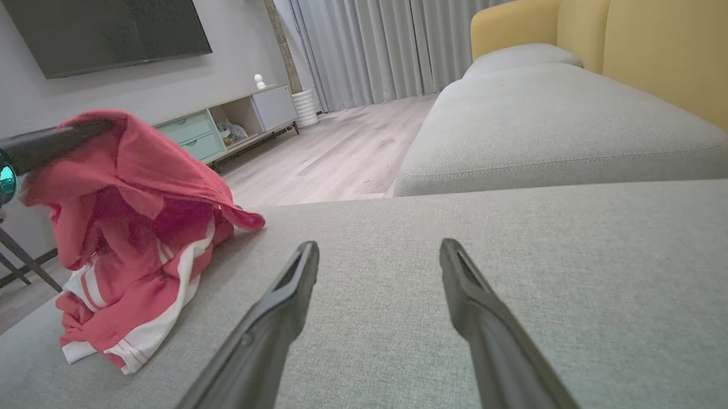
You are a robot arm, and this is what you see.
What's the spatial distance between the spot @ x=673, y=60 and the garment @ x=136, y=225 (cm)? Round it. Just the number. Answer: 107
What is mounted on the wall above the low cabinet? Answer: A flat-screen TV
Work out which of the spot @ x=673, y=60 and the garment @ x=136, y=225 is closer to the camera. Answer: garment
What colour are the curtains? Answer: The curtains are grey.
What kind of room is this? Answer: A living room
